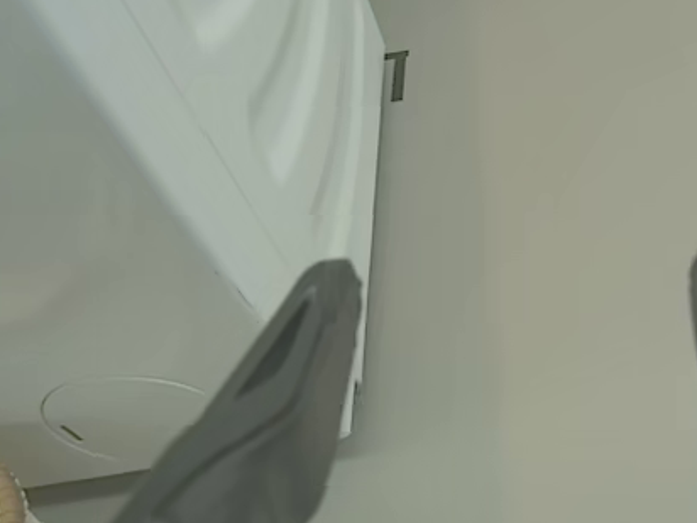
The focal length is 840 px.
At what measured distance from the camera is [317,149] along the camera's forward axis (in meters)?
0.561

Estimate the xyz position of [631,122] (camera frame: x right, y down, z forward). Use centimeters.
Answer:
(23.2, -11.3, 65.5)

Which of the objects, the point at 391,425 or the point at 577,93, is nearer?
the point at 391,425

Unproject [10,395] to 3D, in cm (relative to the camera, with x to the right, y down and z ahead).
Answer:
(-18.1, 7.2, 51.9)

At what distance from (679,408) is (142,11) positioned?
374mm

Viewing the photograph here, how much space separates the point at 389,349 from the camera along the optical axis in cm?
60.9

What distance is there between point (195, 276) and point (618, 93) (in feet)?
1.376

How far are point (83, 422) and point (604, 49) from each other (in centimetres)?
50.3

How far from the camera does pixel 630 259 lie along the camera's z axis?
1.899 ft

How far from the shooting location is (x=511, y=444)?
532 mm

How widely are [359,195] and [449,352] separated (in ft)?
0.455

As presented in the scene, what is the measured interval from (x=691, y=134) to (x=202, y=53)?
0.398 m

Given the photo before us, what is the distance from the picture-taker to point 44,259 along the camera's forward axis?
1.380 feet

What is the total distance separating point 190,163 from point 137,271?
6.1cm

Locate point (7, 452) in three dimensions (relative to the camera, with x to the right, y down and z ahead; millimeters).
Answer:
(-202, 114, 578)

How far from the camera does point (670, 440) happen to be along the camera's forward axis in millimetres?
491

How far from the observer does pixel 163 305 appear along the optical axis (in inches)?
17.48

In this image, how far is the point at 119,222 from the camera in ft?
1.300

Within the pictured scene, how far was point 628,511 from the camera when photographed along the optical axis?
478 millimetres

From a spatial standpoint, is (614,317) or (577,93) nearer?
(614,317)
